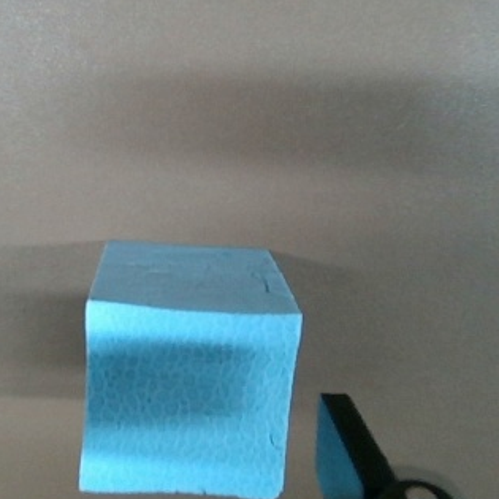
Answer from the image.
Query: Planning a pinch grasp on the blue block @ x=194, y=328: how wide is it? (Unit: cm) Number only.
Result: 5.6
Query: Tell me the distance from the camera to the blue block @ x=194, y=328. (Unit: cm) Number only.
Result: 16.6
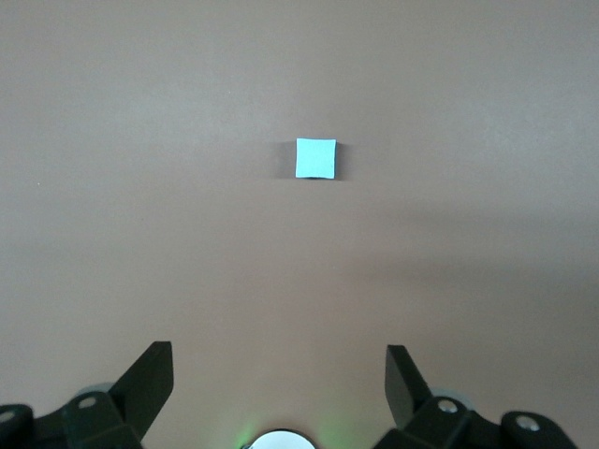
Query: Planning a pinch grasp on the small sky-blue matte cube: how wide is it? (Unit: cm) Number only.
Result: 5.7
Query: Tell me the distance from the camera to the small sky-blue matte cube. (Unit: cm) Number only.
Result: 55.3
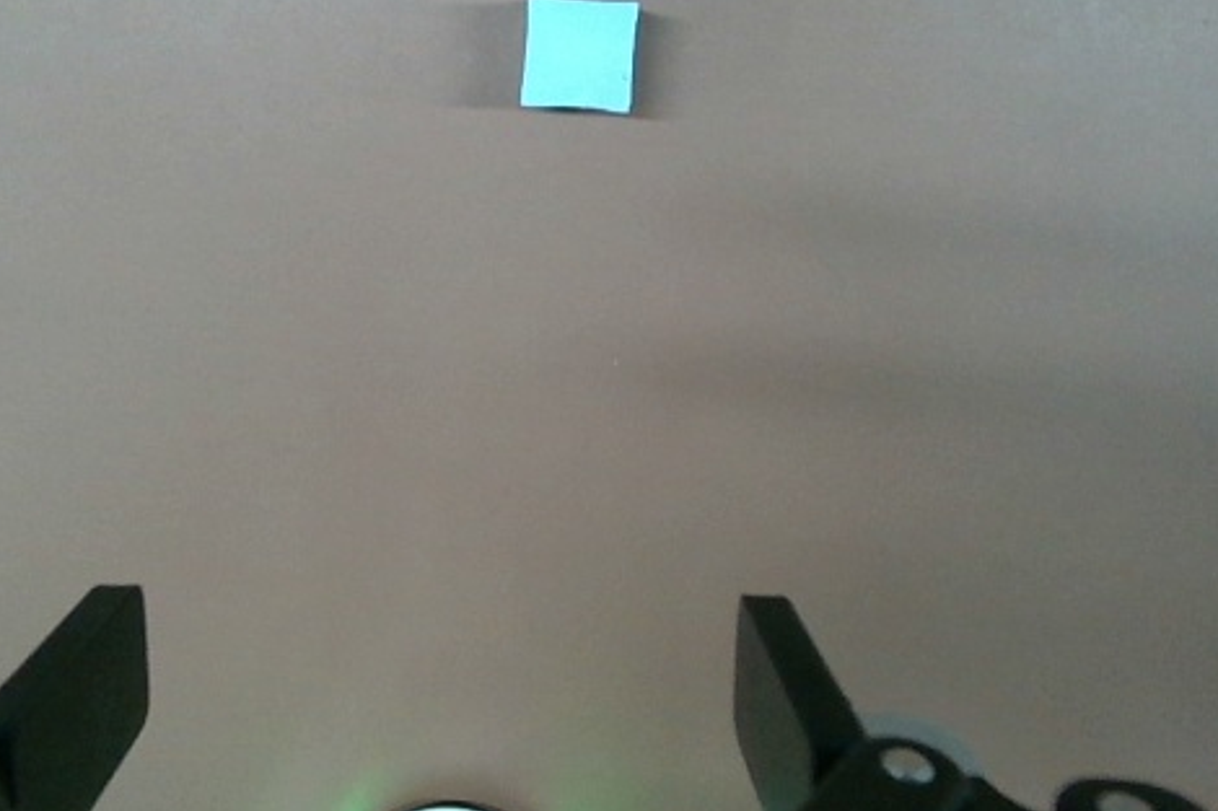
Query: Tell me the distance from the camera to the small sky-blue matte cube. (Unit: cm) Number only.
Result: 53.8
